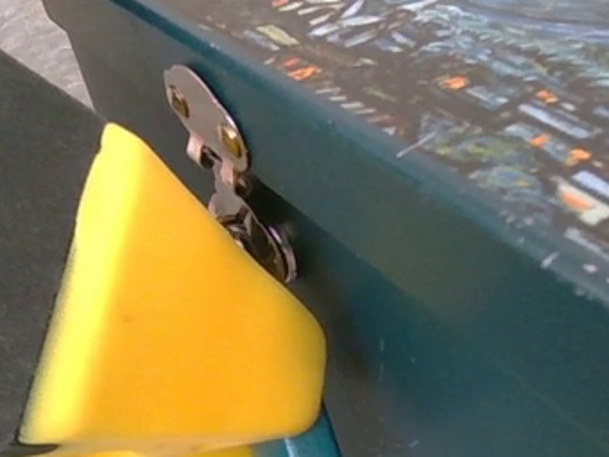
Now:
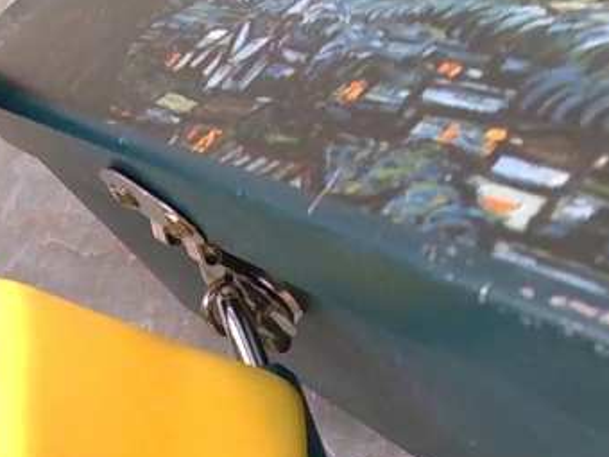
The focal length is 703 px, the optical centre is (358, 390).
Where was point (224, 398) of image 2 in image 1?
moved
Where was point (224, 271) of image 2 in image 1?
moved
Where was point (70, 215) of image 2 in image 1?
hidden
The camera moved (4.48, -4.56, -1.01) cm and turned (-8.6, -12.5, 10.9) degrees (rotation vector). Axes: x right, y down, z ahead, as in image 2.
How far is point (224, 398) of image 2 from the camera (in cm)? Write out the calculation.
Same point in image 1: it moved, so can't triangulate
Depth ≈ 8.3 cm
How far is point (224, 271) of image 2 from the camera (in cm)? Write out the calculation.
Same point in image 1: it moved, so can't triangulate
Depth ≈ 9.9 cm
